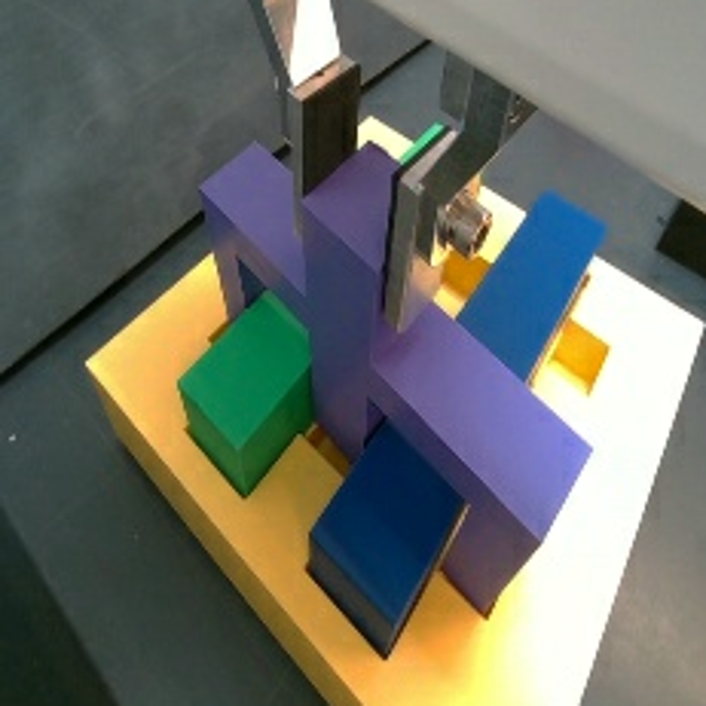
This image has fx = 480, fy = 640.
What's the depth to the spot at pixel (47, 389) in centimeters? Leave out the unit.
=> 27.9
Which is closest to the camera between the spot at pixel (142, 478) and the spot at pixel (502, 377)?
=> spot at pixel (502, 377)
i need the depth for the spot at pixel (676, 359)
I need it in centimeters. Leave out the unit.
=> 25.0
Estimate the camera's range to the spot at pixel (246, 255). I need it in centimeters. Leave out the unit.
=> 18.9
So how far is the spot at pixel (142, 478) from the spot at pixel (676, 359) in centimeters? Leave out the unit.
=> 28.5
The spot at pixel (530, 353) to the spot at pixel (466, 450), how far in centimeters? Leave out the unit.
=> 8.1
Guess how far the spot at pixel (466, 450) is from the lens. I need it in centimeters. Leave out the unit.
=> 14.4
